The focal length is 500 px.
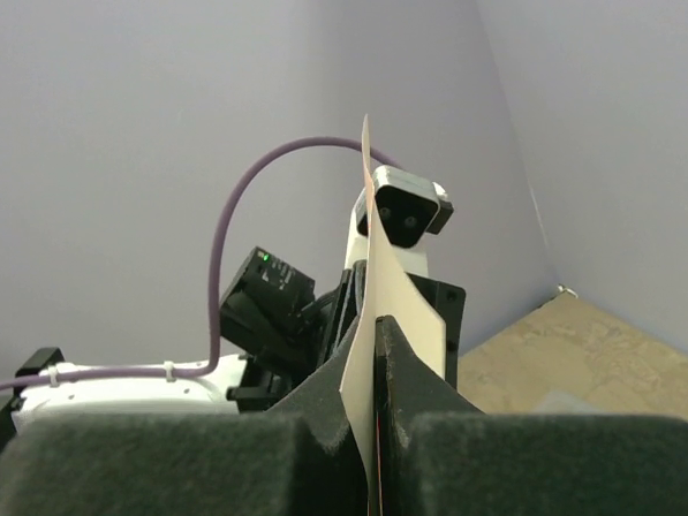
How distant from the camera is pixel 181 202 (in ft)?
2.425

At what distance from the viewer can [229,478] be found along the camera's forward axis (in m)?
0.032

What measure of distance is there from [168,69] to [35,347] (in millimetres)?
438

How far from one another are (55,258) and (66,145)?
0.512 feet

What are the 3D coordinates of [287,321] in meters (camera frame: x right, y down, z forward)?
(-0.040, 0.046, 0.361)

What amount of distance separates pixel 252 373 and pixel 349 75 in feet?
1.655

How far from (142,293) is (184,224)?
0.122 m

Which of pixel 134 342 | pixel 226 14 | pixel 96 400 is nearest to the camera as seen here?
pixel 96 400

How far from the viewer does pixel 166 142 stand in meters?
0.712

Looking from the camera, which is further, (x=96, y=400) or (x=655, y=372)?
(x=655, y=372)

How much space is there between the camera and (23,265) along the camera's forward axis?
2.331 ft

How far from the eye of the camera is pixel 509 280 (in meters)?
0.934

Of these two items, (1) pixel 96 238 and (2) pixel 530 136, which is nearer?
(1) pixel 96 238

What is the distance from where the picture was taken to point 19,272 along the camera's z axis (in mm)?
711

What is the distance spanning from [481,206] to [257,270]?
1.981ft

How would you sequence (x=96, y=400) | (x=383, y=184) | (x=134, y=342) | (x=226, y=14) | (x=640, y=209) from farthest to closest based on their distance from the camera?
(x=134, y=342) → (x=226, y=14) → (x=640, y=209) → (x=96, y=400) → (x=383, y=184)

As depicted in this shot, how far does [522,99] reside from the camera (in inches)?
30.58

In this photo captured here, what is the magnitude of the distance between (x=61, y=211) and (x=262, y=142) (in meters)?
0.286

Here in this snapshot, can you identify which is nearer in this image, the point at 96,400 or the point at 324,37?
the point at 96,400

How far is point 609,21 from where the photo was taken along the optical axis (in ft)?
1.801

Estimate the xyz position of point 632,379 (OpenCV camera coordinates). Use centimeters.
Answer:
(41.6, 17.5, 68.6)

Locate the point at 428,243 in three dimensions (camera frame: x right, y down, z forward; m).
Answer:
(0.148, -0.025, 0.868)

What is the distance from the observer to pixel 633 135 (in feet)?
1.953
